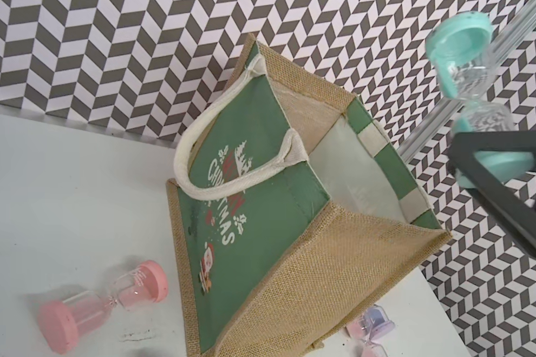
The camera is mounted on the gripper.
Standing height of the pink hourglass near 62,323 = 3.8 cm
